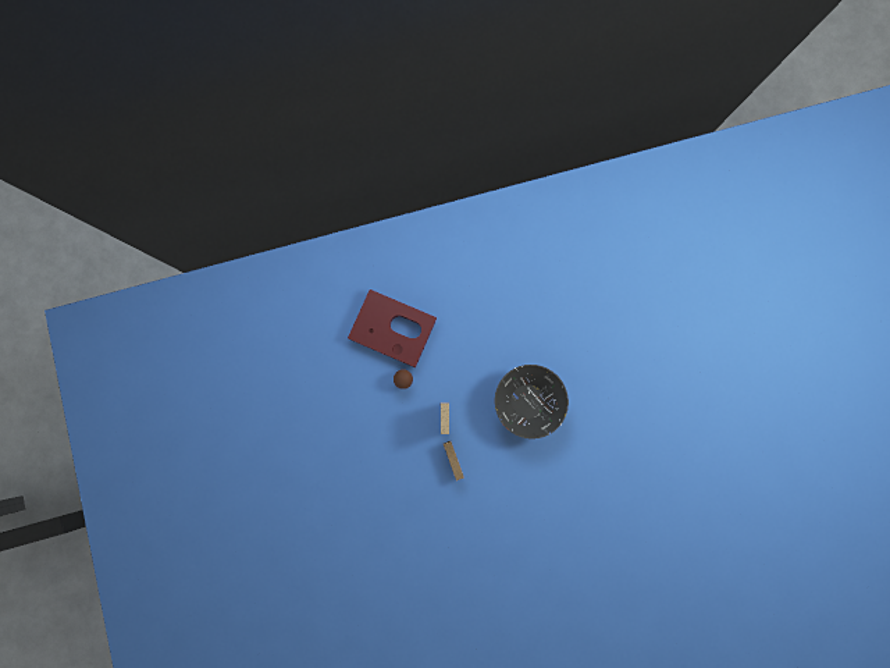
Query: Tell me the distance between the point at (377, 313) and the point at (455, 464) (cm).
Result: 33.8
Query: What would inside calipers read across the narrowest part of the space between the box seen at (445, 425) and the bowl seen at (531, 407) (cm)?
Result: 8.8
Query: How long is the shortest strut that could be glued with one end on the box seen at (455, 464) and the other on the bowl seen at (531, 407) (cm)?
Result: 10.6
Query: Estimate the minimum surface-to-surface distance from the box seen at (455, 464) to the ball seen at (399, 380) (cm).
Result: 13.1
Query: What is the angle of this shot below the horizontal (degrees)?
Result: 83
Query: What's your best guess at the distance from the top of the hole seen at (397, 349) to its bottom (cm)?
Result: 0.6
